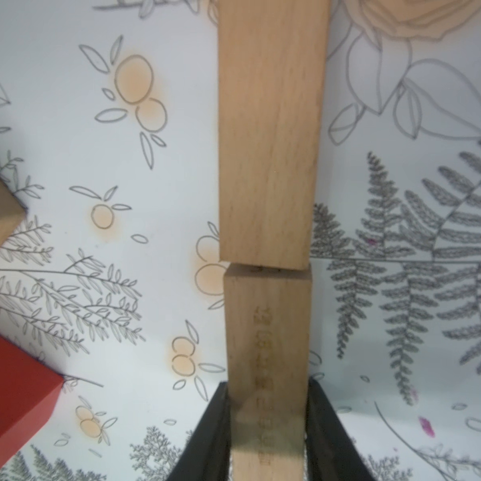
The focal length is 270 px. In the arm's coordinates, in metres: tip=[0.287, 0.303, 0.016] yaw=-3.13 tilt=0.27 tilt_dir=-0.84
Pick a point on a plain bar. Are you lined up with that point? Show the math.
Plain bar: at (267, 333)
Where the gripper would land: (266, 395)
Gap right in the image ≈ 0.001 m
Gap up in the image ≈ 0.029 m
Image right, in the arm's axes = (cos(yaw), sin(yaw)) = (cos(-3.13), sin(-3.13)) = (-1.000, -0.012)
Image up, in the arm's axes = (-sin(yaw), cos(yaw)) = (0.012, -1.000)
Move = gap right × image right + gap up × image up = 0.001 × (-1.000, -0.012) + 0.029 × (0.012, -1.000) = (-0.001, -0.029) m
New position = tip + move = (0.287, 0.303) + (-0.001, -0.029) = (0.286, 0.274) m
Length of the move = √((-0.001)² + (-0.029)²) = 0.029 m
Lined up (within 0.02 m)? 0.029 ≥ 0.02, so no
